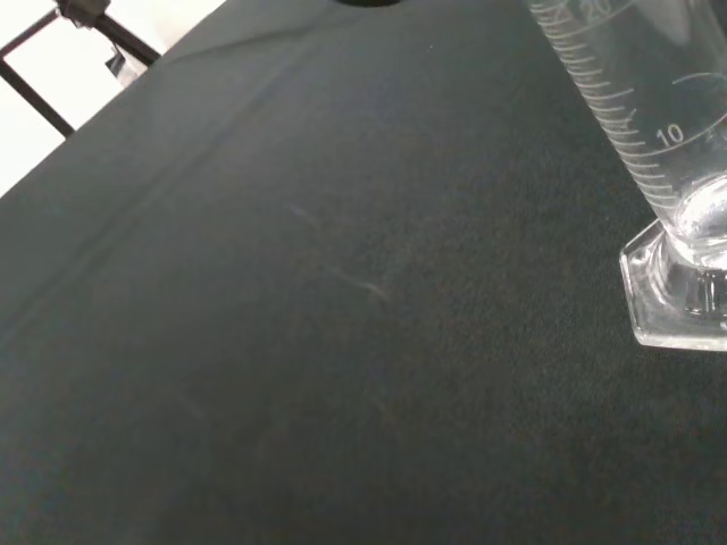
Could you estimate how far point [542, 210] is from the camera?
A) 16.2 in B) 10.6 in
B) 10.6 in

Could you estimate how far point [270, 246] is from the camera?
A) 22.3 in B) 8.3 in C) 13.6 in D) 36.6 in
C) 13.6 in

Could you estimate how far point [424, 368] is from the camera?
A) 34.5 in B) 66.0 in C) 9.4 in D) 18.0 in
C) 9.4 in

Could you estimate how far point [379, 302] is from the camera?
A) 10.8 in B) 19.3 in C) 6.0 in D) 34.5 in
A) 10.8 in

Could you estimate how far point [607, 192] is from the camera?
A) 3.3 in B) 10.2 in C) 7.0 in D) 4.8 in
B) 10.2 in

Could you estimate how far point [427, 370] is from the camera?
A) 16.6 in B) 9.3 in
B) 9.3 in

